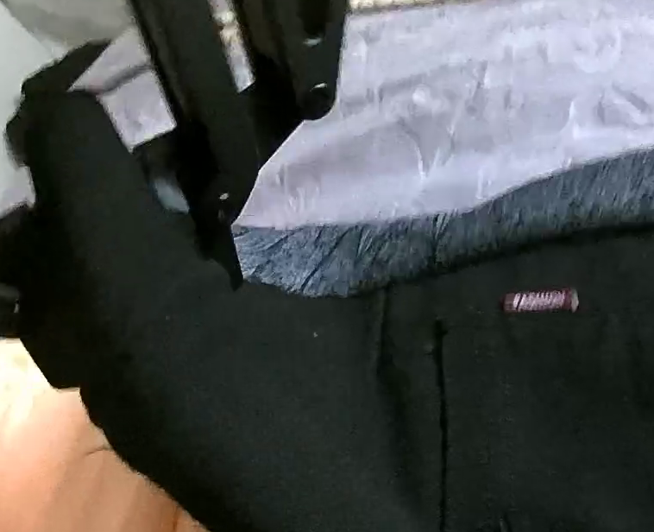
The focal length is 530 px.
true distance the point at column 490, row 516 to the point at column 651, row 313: 7.5 cm.
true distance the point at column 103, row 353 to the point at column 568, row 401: 11.6 cm.
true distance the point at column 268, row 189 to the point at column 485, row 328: 16.9 cm.
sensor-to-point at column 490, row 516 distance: 11.9 cm.
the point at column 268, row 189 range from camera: 28.9 cm.
